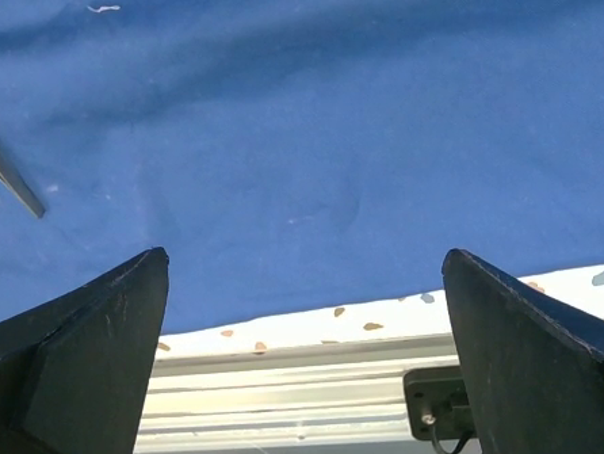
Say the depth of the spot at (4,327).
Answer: 0.092 m
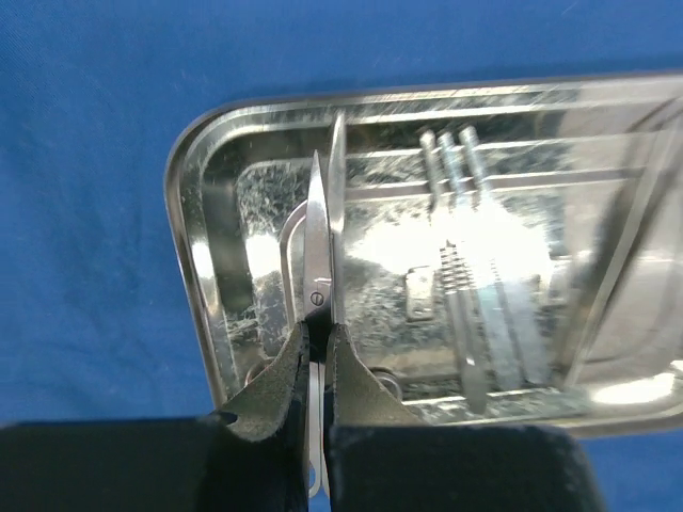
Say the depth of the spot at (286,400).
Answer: 0.082 m
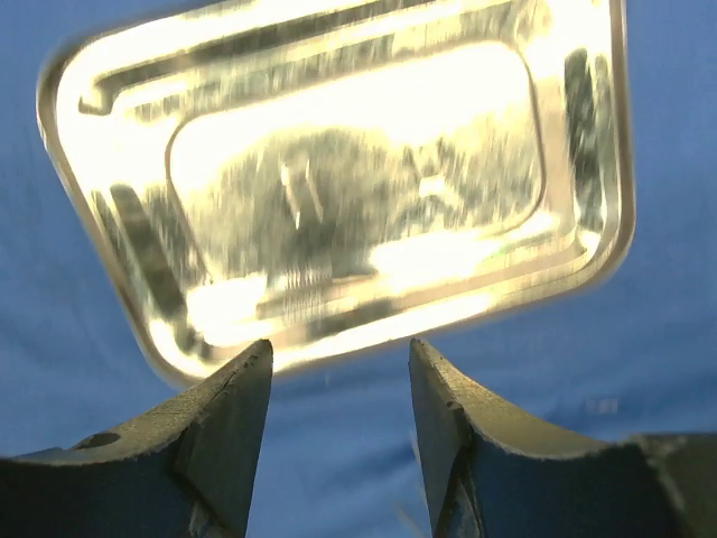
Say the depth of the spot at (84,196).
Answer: 0.192 m
